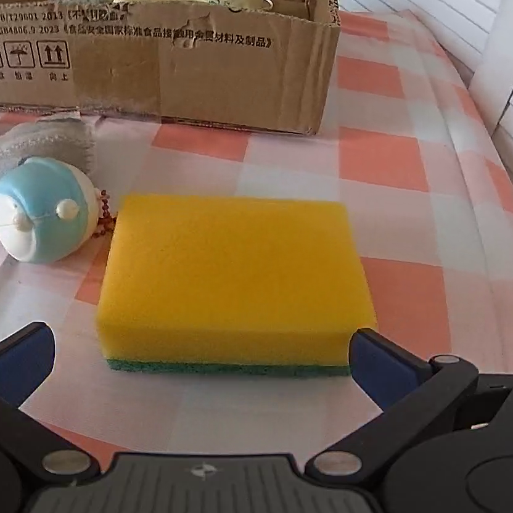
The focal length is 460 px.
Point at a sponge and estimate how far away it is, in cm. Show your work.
Pixel: (233, 268)
Endpoints: (102, 280), (368, 287)
Size in the image = sqrt((368 - 102)^2 + (287 - 280)^2) = 266 px
True size: about 9.8 cm
Distance from the camera = focal length * true size / size in the image = 460 * 9.8 / 266 = 16.9 cm
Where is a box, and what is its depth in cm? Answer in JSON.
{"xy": [145, 46], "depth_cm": 24.5}
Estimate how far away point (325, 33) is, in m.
0.224
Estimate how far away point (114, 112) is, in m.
0.282
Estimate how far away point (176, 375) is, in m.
0.172
